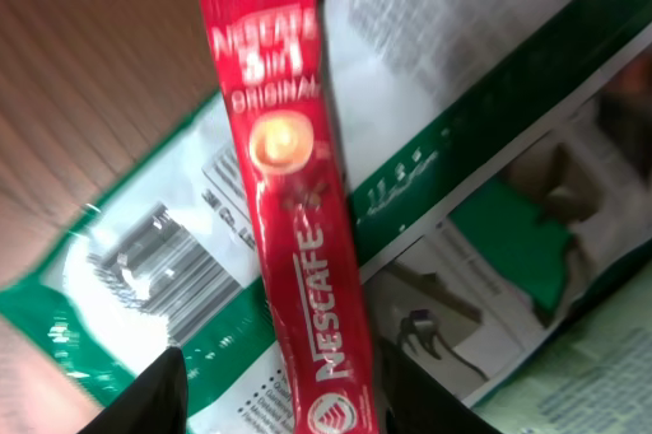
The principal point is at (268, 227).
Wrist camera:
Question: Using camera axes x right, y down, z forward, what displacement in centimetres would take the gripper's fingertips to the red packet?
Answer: (-0.1, -8.9, 1.9)

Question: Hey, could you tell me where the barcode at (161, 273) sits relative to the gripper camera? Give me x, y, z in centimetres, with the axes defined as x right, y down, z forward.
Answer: (-3.3, 1.4, 12.7)

